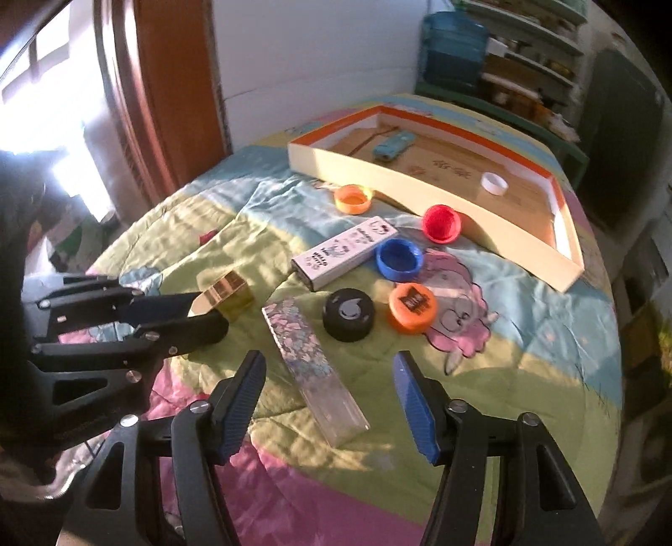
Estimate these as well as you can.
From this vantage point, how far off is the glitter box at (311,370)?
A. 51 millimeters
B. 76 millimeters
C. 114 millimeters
C.

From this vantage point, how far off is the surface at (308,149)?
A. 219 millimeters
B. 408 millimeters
A.

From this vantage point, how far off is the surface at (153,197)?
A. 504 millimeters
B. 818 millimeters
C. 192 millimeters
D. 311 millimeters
D.

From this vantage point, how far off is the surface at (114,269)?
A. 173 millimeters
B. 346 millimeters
A.

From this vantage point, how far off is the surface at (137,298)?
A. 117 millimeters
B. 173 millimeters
A.

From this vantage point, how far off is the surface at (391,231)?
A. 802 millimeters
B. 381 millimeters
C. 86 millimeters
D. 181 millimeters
D.

